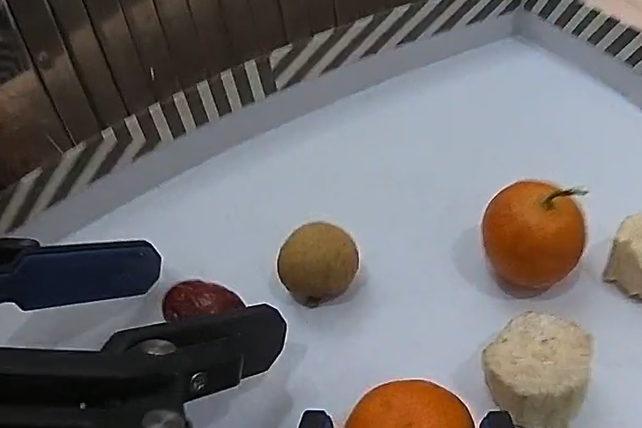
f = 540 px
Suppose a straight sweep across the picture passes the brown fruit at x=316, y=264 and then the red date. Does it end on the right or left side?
Left
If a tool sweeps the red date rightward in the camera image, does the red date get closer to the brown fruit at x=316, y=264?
Yes
